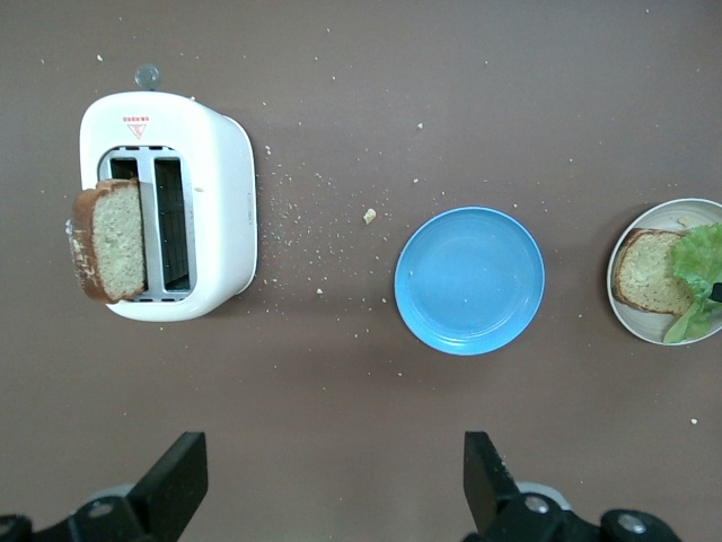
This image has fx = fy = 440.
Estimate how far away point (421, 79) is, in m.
0.551
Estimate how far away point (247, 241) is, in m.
0.524
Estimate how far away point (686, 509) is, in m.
0.662
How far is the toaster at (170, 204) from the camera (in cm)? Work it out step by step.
Actual size ≈ 21.6 cm
Edge pixels: (159, 93), (182, 320)
Apparent size = sqrt((182 - 159)^2 + (320 - 93)^2) = 228 px
Distance from the camera = focal length * actual size / apparent size = 440 * 21.6 / 228 = 41.7 cm
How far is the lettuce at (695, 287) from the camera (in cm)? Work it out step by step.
Actual size ≈ 15.3 cm
Edge pixels: (691, 339), (701, 226)
Apparent size = sqrt((701 - 691)^2 + (339 - 226)^2) = 113 px
Distance from the camera = focal length * actual size / apparent size = 440 * 15.3 / 113 = 59.6 cm
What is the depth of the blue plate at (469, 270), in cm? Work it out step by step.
Actual size ≈ 19.7 cm
Edge pixels: (415, 335), (522, 228)
Apparent size = sqrt((522 - 415)^2 + (335 - 228)^2) = 151 px
Distance from the camera = focal length * actual size / apparent size = 440 * 19.7 / 151 = 57.4 cm
